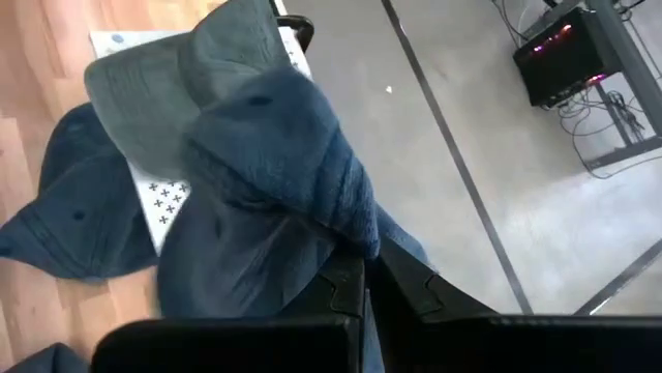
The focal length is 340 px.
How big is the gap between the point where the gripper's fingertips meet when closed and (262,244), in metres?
0.040

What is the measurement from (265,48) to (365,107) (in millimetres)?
1428

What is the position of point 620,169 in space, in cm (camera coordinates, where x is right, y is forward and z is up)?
(226.9, 265.9, 13.9)

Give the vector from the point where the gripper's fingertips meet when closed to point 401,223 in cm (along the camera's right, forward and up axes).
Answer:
(30.0, 150.2, -15.6)

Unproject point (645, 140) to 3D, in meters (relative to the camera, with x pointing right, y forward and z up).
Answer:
(2.087, 2.243, 0.313)

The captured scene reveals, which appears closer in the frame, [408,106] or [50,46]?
[50,46]

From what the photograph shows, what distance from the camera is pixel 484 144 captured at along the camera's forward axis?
2066 mm

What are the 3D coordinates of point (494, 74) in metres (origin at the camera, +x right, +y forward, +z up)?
(1.115, 2.354, 0.795)

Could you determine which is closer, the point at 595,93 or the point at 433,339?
the point at 433,339

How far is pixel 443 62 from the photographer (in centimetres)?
214.6

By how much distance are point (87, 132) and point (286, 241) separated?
1.269 ft

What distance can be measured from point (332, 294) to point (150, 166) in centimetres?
28.8

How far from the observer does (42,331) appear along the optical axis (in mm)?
342

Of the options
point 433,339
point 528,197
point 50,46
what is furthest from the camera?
point 528,197

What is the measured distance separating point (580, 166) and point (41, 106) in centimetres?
297.6

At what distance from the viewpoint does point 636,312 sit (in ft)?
7.116

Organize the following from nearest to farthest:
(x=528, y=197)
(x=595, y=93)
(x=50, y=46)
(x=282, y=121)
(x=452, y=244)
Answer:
(x=282, y=121), (x=50, y=46), (x=452, y=244), (x=528, y=197), (x=595, y=93)

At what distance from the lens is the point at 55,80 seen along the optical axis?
1.369 ft

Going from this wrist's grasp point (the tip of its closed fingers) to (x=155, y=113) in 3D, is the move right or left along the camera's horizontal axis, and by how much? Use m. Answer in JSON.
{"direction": "left", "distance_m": 0.167}

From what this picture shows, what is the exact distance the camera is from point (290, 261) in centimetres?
12.1

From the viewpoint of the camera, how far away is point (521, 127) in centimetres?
228.7

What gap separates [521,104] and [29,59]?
103.66 inches

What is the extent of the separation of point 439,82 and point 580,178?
4.320 ft

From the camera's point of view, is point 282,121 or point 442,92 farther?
point 442,92

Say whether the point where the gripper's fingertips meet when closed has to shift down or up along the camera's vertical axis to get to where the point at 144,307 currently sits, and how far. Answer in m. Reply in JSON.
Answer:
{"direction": "down", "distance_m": 0.120}

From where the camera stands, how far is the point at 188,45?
0.304 meters

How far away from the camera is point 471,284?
5.484 ft
